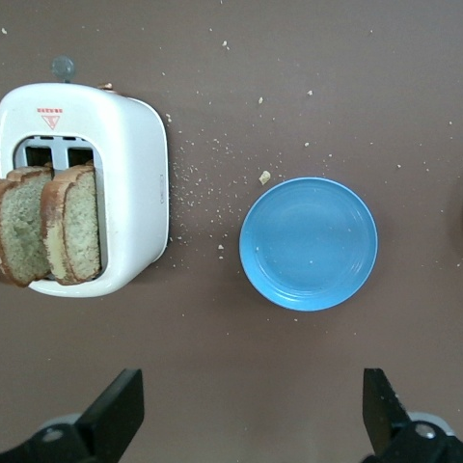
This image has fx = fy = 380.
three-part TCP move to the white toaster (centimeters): 20 to the left, 15 up, 21 forward
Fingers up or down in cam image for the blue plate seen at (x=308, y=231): up
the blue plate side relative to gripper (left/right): right
